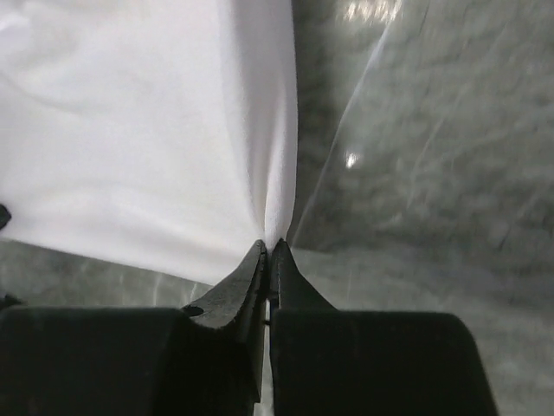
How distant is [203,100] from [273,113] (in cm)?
3.7

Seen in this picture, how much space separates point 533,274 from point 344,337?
13.2cm

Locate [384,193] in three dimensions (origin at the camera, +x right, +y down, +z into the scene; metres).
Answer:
(0.043, -0.005, 0.144)

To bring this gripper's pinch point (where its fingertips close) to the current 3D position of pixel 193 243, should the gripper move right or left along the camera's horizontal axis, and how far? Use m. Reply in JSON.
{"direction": "left", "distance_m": 0.044}

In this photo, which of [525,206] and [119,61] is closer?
[525,206]

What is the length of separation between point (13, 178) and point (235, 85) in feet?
0.636

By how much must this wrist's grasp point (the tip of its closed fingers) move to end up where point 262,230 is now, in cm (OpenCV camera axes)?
(-0.5, -0.7, 1.4)

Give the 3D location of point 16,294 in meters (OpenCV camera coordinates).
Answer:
(-0.315, 0.104, 0.397)

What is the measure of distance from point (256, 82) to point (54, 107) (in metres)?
0.137

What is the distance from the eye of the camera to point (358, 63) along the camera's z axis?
129 mm

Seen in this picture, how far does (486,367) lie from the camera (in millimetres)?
152

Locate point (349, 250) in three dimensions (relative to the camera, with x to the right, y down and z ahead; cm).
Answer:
(3.1, 2.1, 16.2)

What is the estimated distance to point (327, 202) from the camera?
15.8cm

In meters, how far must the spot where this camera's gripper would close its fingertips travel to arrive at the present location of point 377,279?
0.054

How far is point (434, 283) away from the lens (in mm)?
148

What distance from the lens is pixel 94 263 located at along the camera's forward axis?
28.1 cm

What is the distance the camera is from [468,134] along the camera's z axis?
0.121 meters

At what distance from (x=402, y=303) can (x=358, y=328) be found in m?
0.140

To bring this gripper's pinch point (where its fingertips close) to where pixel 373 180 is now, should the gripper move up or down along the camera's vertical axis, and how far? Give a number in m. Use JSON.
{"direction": "up", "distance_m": 0.029}

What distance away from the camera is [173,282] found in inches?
9.38

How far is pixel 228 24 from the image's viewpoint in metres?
0.134

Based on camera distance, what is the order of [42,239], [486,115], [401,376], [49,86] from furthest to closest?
[42,239], [49,86], [486,115], [401,376]

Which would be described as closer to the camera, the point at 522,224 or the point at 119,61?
the point at 522,224

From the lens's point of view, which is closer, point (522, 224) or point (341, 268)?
point (522, 224)

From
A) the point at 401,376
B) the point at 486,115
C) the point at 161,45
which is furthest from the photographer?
the point at 161,45

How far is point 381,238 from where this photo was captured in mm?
152

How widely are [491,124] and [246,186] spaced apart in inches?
3.89
